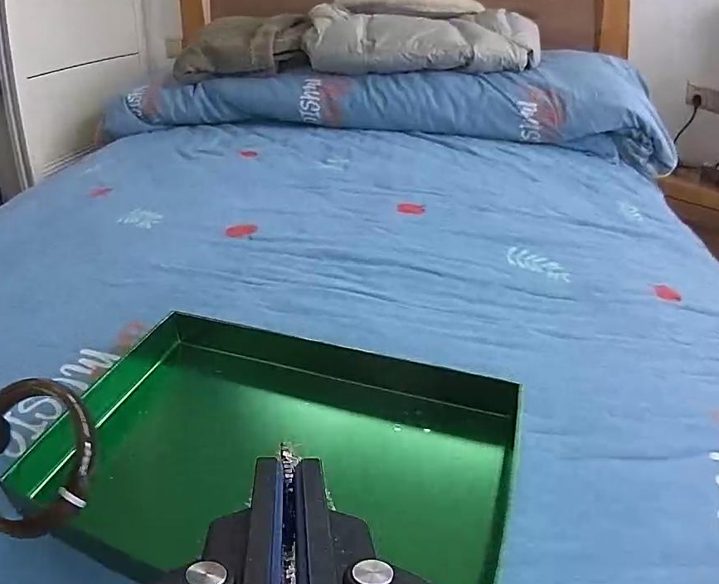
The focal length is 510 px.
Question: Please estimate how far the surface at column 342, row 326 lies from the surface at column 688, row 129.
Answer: 173.0 cm

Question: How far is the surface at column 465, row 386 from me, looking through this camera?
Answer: 37.3 cm

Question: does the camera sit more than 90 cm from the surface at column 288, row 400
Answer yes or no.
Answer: no

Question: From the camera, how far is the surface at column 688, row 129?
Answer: 151.7 cm

